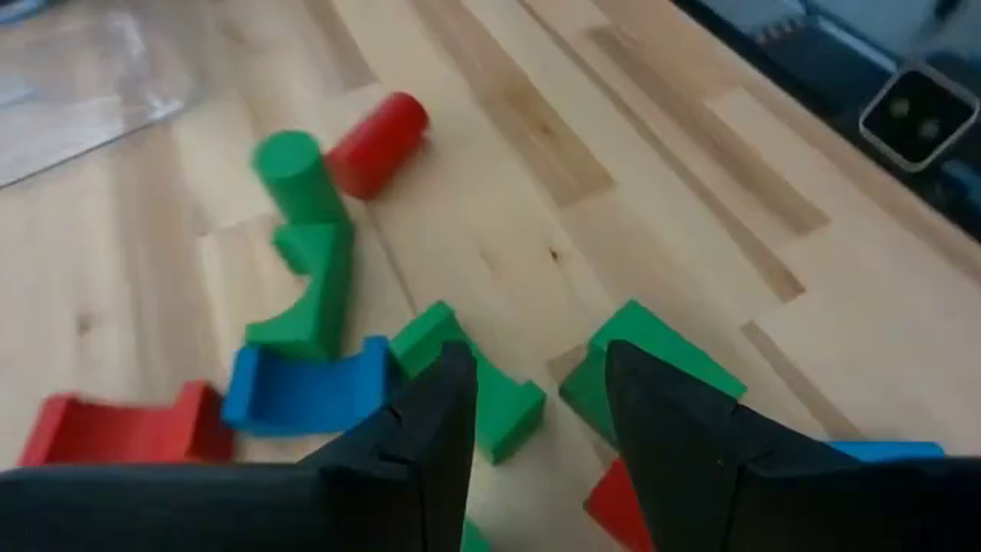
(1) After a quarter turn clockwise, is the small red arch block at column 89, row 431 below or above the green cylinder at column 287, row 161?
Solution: above
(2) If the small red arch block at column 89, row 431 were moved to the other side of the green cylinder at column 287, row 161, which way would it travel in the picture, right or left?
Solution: right
